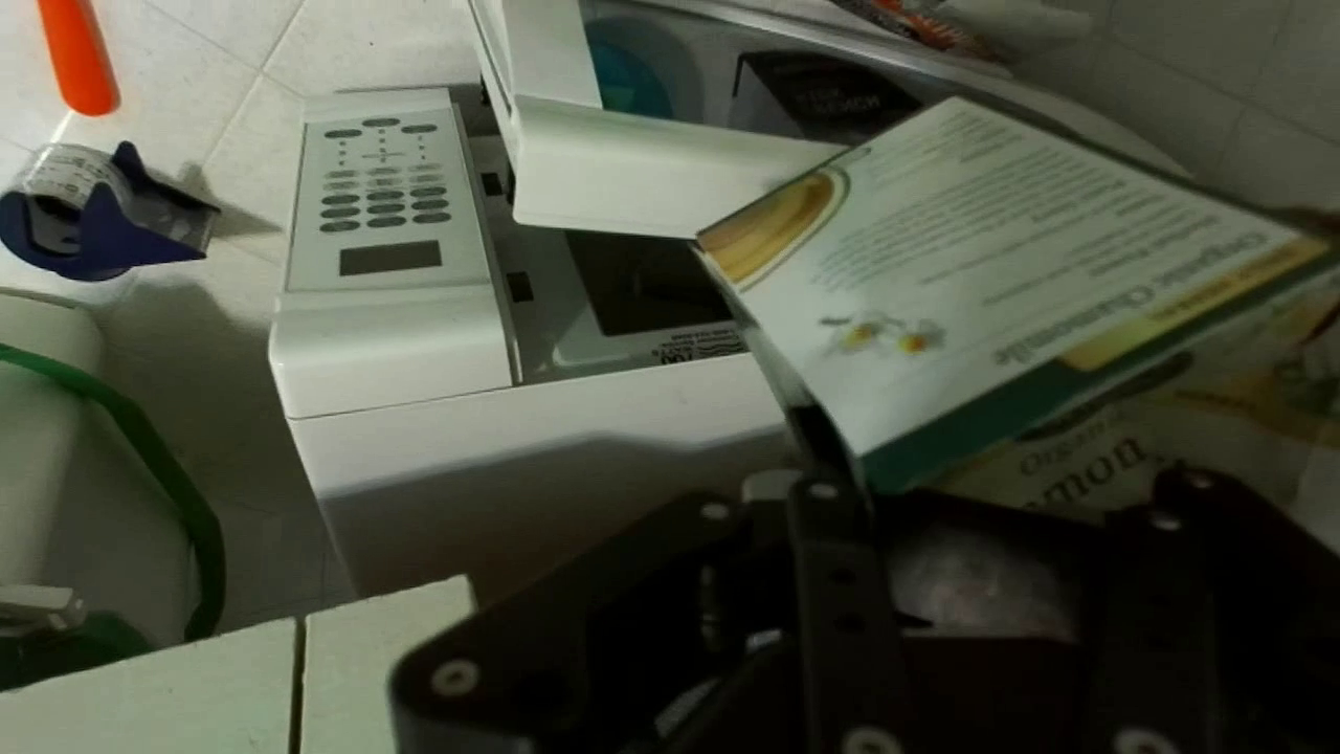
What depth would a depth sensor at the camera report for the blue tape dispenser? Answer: approx. 407mm
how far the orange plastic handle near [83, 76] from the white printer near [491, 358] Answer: approx. 306mm
